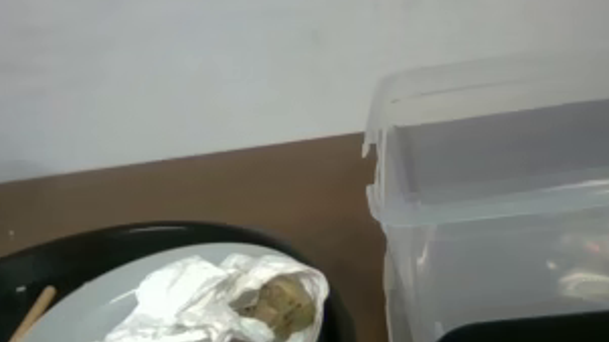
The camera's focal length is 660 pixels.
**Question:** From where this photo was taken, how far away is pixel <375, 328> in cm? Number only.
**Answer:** 37.3

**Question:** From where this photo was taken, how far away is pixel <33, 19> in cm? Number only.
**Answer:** 62.7

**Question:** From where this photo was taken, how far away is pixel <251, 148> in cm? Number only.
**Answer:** 65.2

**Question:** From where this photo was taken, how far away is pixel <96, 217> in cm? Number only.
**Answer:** 58.8

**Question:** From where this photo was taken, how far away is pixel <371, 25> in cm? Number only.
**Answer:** 58.7

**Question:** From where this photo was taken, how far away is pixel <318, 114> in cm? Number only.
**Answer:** 63.2

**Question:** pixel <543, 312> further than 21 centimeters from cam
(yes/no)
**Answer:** yes

